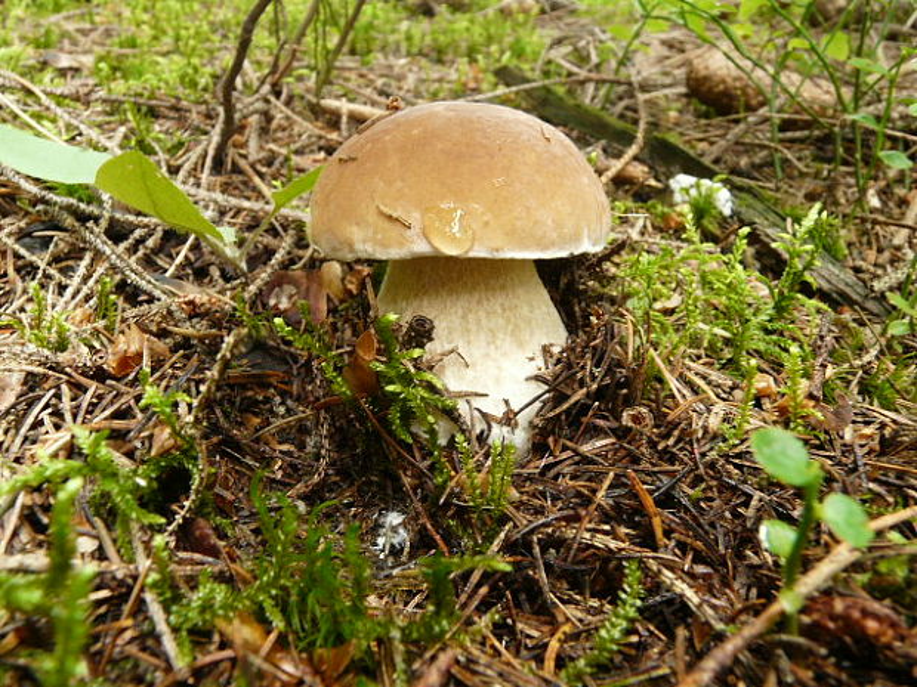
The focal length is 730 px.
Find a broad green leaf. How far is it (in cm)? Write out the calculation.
Location: (153, 194)
Endpoints: (105, 163), (225, 241)
Apparent size = √((225 - 105)² + (241 - 163)²) = 143 px
True size ≈ 4.7 cm
Depth = focal length · true size / apparent size = 730 · 4.7 / 143 = 24.0 cm
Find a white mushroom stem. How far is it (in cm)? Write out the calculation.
Location: (481, 330)
Endpoints: (426, 257), (537, 407)
Apparent size = √((537 - 426)² + (407 - 257)²) = 187 px
True size ≈ 6.7 cm
Depth = focal length · true size / apparent size = 730 · 6.7 / 187 = 26.2 cm
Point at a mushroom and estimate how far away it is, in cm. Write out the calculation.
Location: (466, 238)
Endpoints: (410, 108), (528, 442)
Apparent size = √((528 - 410)² + (442 - 108)²) = 354 px
True size ≈ 11.6 cm
Depth = focal length · true size / apparent size = 730 · 11.6 / 354 = 23.9 cm
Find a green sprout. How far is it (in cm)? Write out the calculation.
Location: (814, 510)
Endpoints: (787, 432), (794, 630)
Apparent size = √((794 - 787)² + (630 - 432)²) = 198 px
True size ≈ 4.3 cm
Depth = focal length · true size / apparent size = 730 · 4.3 / 198 = 15.9 cm
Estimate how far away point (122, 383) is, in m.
0.247
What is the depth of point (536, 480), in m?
0.241
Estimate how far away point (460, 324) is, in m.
0.264
